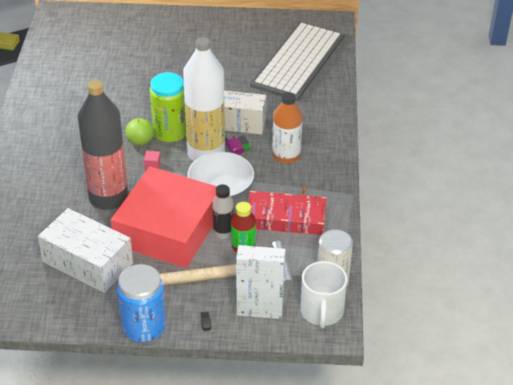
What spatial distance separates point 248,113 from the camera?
2.498 m

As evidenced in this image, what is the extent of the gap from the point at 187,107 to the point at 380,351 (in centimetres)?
96.3

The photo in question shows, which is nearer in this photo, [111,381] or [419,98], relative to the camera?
[111,381]

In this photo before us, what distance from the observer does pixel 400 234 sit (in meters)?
3.243

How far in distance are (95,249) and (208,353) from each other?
1.022ft

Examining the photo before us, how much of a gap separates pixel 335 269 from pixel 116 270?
1.462 feet

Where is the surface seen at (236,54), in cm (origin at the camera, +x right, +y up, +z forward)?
(-5.1, 35.5, 276.6)

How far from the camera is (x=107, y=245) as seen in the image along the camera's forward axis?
216.0 cm

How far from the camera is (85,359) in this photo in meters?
2.890

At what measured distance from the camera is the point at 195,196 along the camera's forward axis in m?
2.266

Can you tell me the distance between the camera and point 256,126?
8.268 ft

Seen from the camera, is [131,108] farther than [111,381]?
No

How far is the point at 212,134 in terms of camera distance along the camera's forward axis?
2.401 m

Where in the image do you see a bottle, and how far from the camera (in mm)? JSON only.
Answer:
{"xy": [204, 102], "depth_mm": 2334}

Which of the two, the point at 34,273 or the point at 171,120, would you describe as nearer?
the point at 34,273

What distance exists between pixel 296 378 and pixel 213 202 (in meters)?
0.802

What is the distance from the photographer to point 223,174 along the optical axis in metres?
2.426

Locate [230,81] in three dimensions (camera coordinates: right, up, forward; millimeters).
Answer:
(-65, 278, 2684)
